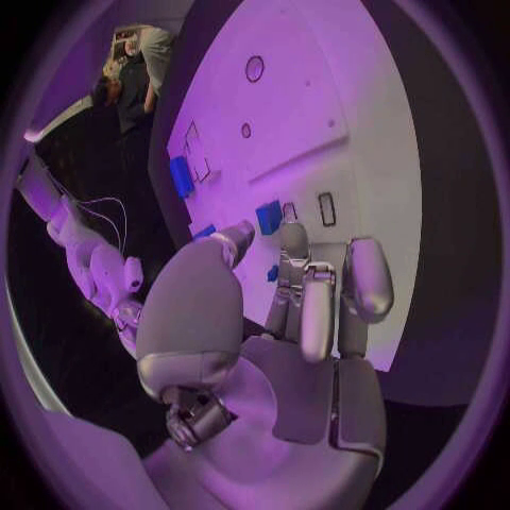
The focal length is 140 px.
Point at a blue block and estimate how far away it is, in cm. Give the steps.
Location: (180, 170)
Opposite edges: (175, 157), (188, 196)
Size in pixels = sqrt((188 - 175)^2 + (196 - 157)^2) = 41 px
Real size ≈ 6.3 cm
Depth = focal length * real size / size in pixels = 140 * 6.3 / 41 = 21.5 cm
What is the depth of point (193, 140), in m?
0.168
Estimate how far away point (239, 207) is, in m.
0.186
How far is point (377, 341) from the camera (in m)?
0.126
